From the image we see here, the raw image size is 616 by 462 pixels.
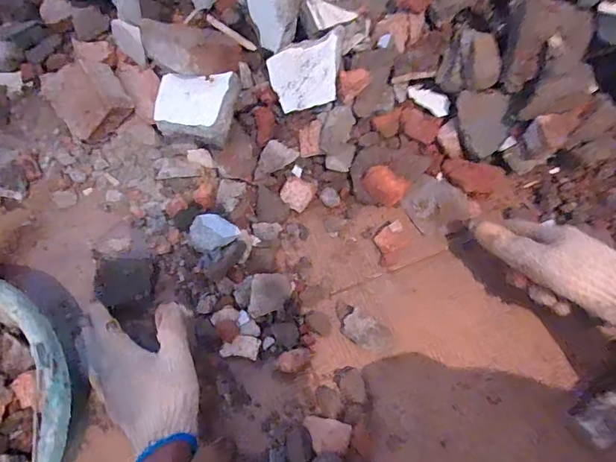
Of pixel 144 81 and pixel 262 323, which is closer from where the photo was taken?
pixel 262 323

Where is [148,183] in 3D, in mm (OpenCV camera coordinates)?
(-224, -66, 599)

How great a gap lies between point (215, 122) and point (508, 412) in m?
0.496

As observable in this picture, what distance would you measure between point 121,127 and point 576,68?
1.936ft

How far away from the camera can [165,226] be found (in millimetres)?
578

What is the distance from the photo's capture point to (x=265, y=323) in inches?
20.53

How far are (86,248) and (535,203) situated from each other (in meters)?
0.619

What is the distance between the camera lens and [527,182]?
605 millimetres

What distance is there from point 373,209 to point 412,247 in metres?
0.076

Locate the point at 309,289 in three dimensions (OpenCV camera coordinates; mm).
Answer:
(1, 75, 550)

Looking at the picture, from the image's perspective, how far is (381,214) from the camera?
59.8 centimetres

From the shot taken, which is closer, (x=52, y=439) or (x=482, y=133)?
(x=52, y=439)

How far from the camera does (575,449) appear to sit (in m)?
0.489

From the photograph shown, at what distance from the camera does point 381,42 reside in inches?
21.72

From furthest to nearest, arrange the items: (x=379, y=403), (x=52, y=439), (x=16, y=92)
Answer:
(x=16, y=92) > (x=379, y=403) > (x=52, y=439)

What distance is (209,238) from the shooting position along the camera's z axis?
53.8cm

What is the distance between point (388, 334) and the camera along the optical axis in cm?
51.8

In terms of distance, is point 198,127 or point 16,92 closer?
point 198,127

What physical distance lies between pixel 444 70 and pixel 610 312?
1.175ft

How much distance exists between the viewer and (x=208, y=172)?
1.987ft

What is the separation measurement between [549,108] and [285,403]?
0.485 meters

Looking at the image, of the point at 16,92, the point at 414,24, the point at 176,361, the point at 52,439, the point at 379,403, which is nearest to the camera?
the point at 52,439

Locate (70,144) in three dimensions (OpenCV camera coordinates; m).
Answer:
(-0.337, -0.122, 0.607)
